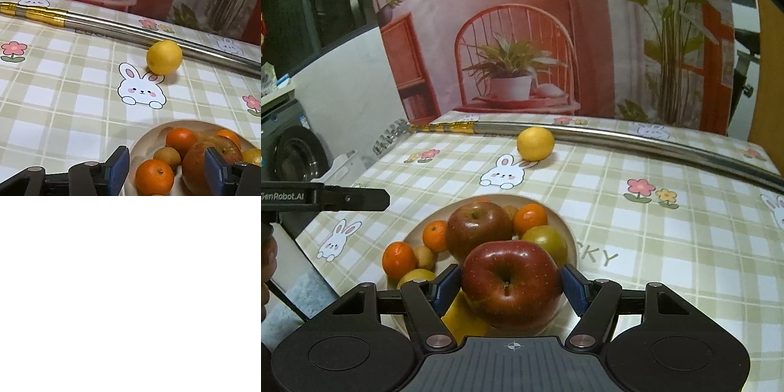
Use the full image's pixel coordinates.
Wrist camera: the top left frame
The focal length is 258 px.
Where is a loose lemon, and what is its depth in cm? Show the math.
Pixel: (164, 57)
Opposite edges: (146, 58), (183, 58)
Span in pixels = 183 - 146 = 37 px
Real span ≈ 5.9 cm
Distance = focal length · real span / span in pixels = 258 · 5.9 / 37 = 41.1 cm
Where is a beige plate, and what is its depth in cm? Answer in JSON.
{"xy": [141, 145], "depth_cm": 26.3}
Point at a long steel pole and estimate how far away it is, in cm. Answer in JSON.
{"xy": [239, 62], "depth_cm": 50.5}
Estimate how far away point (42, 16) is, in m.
0.41
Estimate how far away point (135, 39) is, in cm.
45.9
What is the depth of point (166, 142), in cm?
28.1
